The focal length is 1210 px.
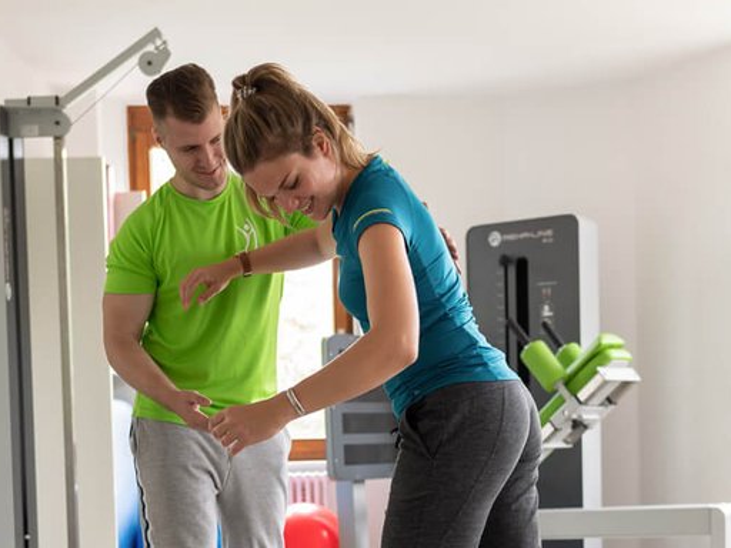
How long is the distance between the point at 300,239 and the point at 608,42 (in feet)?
9.89

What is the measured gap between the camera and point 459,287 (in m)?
1.82

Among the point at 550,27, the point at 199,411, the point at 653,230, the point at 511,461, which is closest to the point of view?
the point at 511,461

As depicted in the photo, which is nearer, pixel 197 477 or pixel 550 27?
pixel 197 477

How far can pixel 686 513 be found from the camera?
3111 millimetres

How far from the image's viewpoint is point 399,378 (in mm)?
1816

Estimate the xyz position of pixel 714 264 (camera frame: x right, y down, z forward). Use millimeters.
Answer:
(1472, -39, 5107)

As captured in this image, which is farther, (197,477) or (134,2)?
(134,2)

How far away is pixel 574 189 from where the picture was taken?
5848 mm

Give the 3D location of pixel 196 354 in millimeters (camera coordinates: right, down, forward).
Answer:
(-312, 149, 2241)

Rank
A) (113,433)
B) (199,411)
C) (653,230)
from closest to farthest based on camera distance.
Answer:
1. (199,411)
2. (113,433)
3. (653,230)

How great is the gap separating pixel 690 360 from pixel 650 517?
7.38ft

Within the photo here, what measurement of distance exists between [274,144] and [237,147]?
68 millimetres

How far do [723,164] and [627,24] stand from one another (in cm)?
84

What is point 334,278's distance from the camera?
19.8ft

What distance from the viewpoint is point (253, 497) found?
224cm

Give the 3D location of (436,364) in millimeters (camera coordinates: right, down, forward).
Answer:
(103, 132, 1772)

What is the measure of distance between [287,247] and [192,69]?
375 millimetres

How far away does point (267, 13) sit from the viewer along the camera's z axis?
4.32 meters

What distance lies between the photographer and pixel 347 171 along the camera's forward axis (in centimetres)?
179

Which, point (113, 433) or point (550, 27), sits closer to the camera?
point (113, 433)

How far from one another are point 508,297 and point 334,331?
107 cm

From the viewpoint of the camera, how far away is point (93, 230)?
355 centimetres
